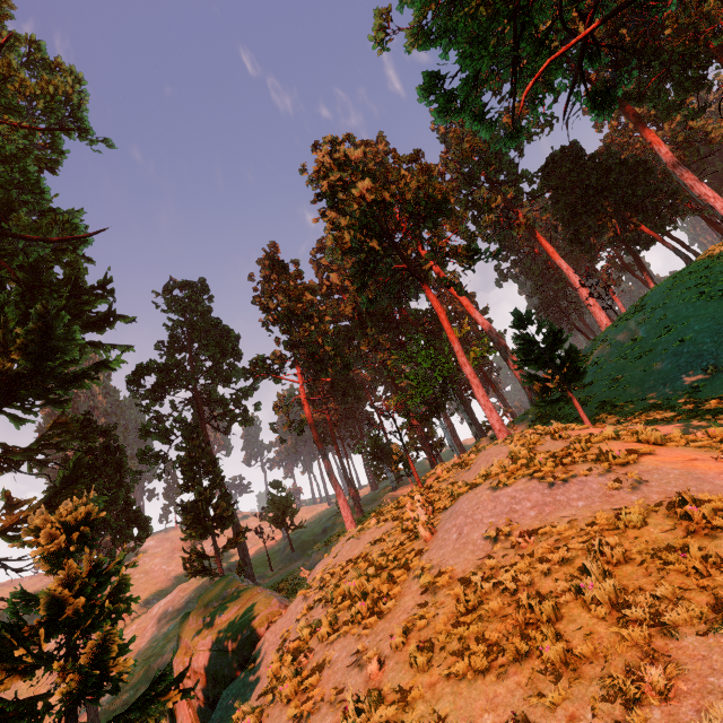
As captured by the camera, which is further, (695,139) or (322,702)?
(695,139)

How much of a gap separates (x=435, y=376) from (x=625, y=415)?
17161 mm

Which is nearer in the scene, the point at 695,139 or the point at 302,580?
the point at 302,580

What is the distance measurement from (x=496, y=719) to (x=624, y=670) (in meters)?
1.56

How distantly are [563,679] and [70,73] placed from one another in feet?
139

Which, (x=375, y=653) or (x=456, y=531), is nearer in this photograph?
(x=375, y=653)

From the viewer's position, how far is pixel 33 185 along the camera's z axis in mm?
24859

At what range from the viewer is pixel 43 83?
78.7ft

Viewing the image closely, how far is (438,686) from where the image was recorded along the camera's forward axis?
5.07 m

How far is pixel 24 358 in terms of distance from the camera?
71.5 feet

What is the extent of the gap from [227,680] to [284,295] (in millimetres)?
30235

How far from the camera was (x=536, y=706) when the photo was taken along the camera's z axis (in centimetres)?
415

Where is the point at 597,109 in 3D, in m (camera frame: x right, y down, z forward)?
(7.12, -7.63, 10.92)

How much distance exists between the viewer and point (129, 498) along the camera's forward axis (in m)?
33.2

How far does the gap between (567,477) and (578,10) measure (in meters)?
13.5

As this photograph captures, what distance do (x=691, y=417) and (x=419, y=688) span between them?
14.1 meters

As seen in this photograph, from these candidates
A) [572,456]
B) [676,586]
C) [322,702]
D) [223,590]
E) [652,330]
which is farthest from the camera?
[652,330]

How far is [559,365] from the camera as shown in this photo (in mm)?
15719

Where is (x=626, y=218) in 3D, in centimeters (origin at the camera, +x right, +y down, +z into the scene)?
(3014, -1626, 4112)

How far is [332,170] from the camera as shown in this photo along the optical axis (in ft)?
77.9

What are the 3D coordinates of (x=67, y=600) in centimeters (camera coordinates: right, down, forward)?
(-720, 585, 884)

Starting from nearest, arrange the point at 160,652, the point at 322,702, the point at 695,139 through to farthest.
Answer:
the point at 322,702, the point at 160,652, the point at 695,139

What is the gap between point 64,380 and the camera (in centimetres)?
2270
